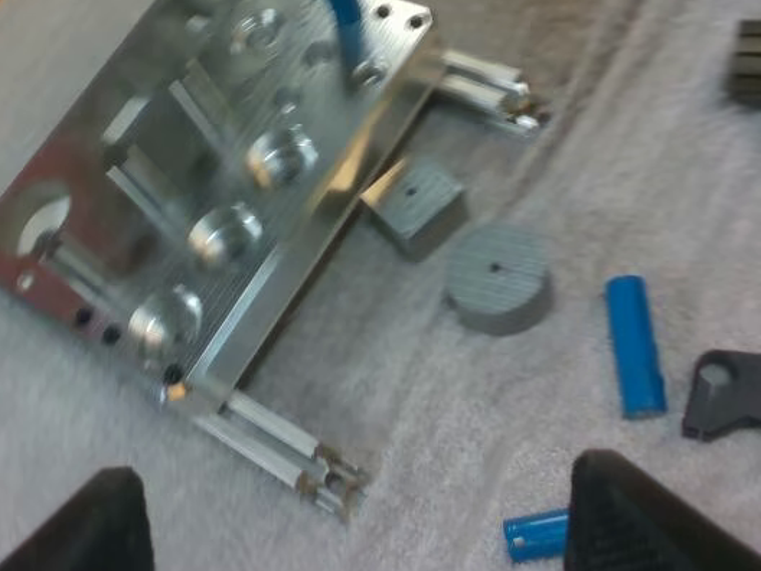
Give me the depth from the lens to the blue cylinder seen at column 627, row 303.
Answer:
Looks like 40.9cm.
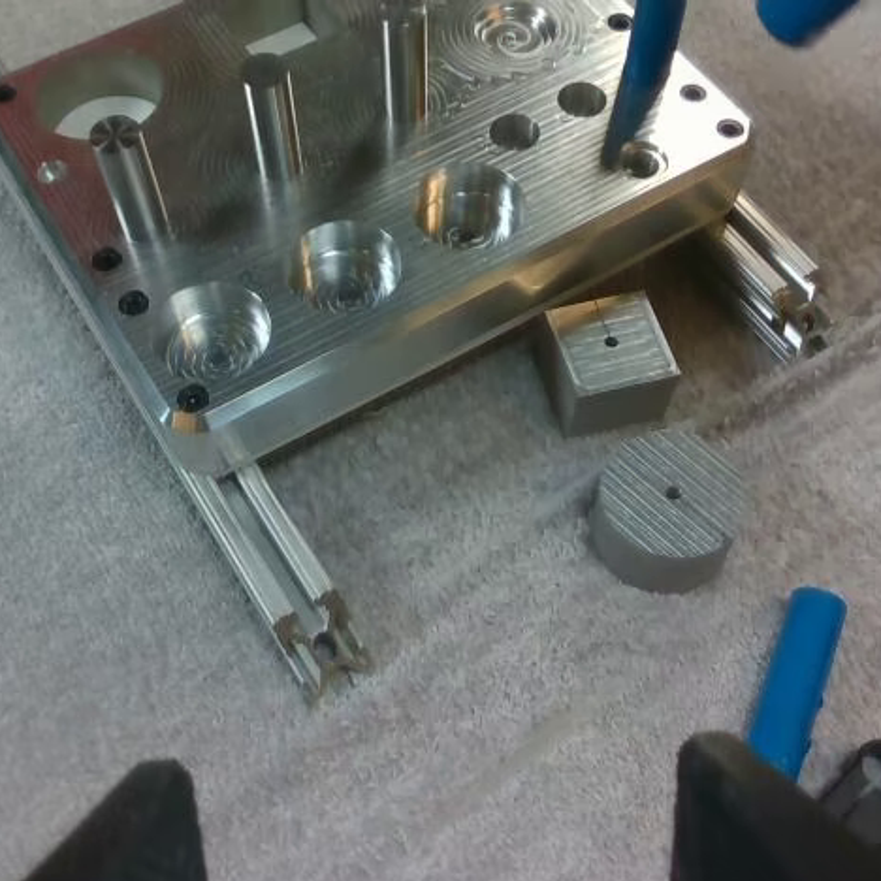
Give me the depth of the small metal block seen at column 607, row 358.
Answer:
Looks like 41.2cm.
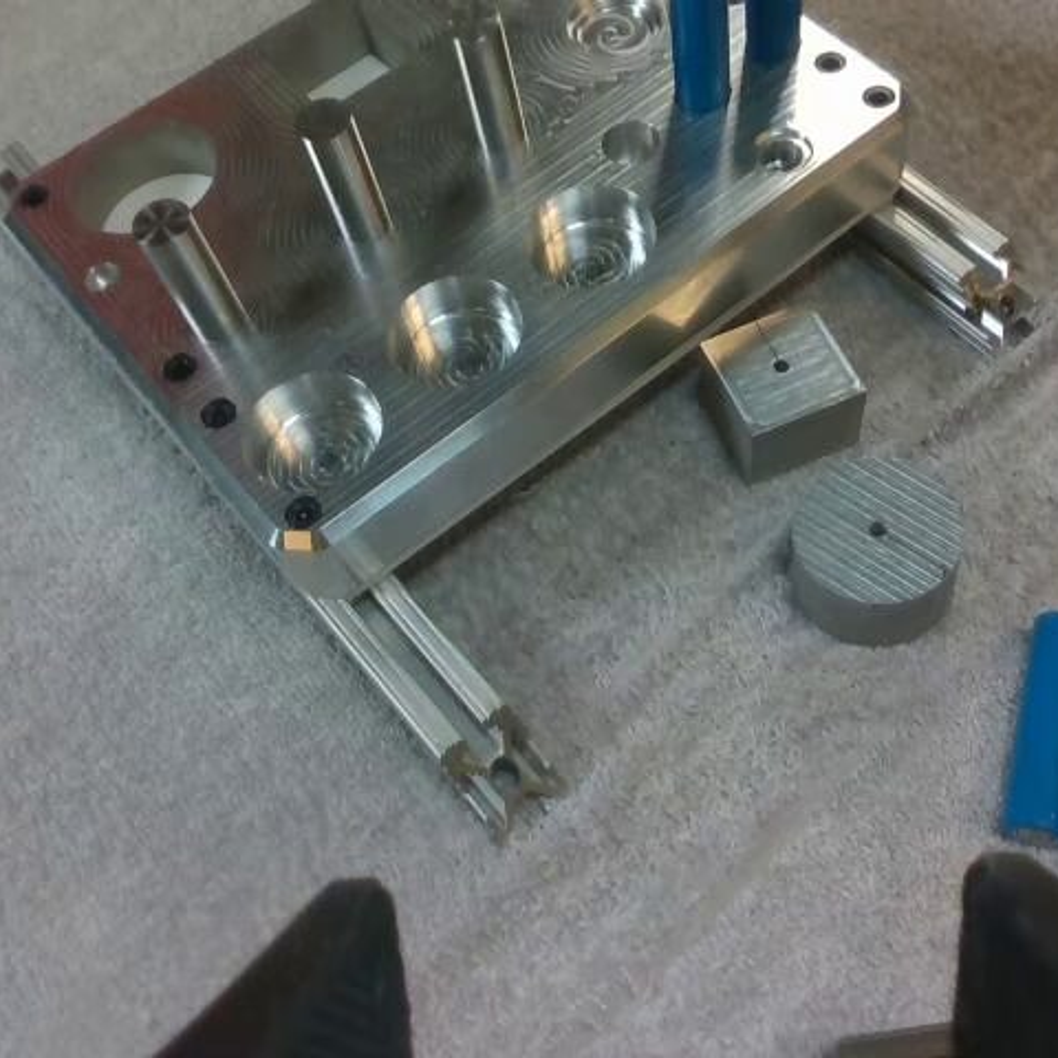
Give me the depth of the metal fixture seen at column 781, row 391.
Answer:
Looks like 41.1cm.
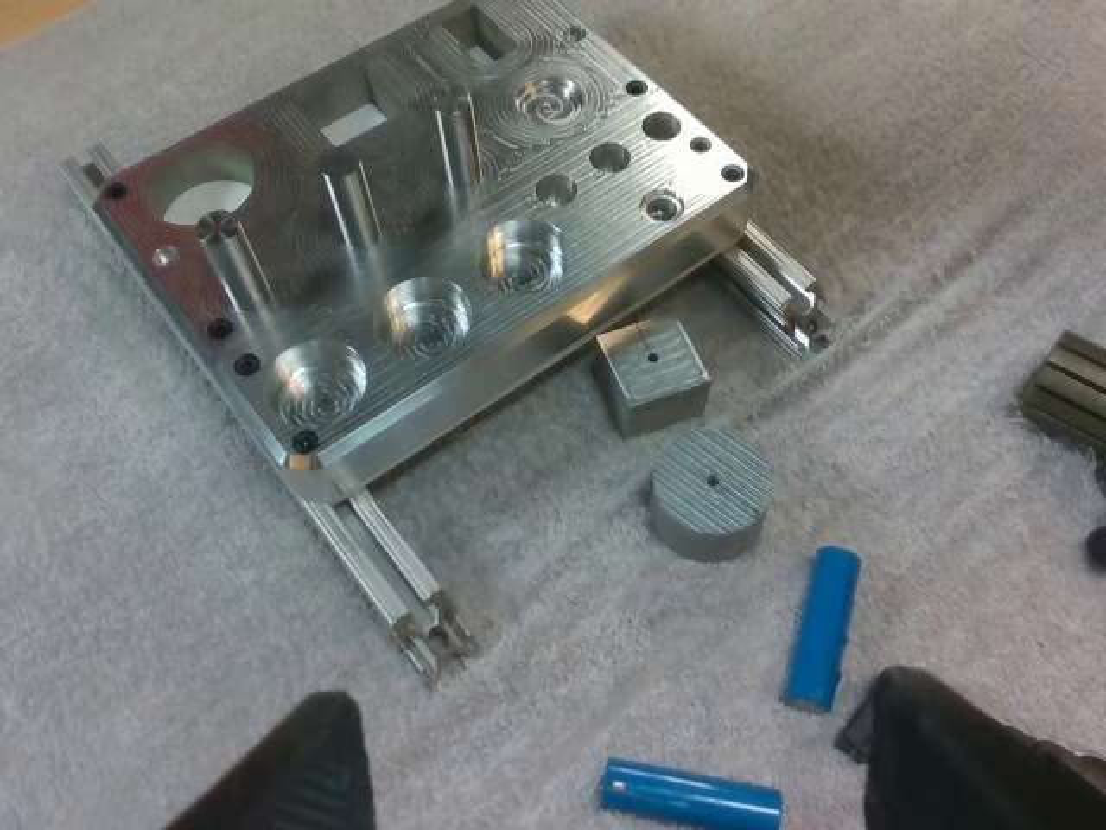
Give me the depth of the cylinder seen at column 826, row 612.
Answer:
Looks like 41.5cm.
